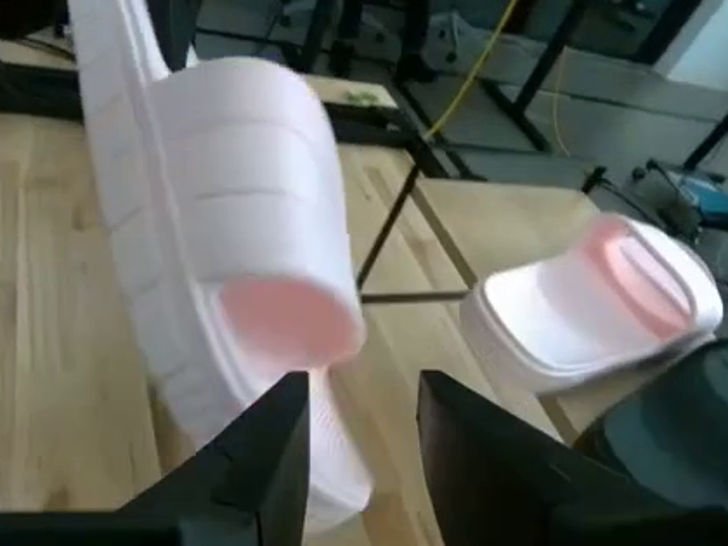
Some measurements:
- To grab the pink slide @ (612, 304), do I steer left or right?
a) left b) right
- b
- What's the depth to the pink slide @ (612, 304)?
a) 365 millimeters b) 215 millimeters c) 126 millimeters
- a
